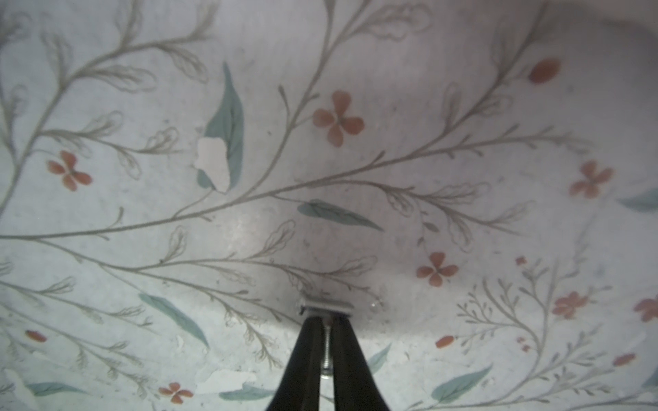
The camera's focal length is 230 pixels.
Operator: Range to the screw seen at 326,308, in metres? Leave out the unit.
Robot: 0.09
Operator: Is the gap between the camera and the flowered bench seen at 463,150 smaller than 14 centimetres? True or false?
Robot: True.
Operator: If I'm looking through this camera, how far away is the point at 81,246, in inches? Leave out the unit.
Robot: 3
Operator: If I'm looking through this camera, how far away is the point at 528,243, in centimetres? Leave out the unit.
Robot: 8
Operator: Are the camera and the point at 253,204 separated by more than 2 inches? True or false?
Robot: True.
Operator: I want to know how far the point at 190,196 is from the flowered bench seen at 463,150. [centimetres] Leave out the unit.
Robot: 9
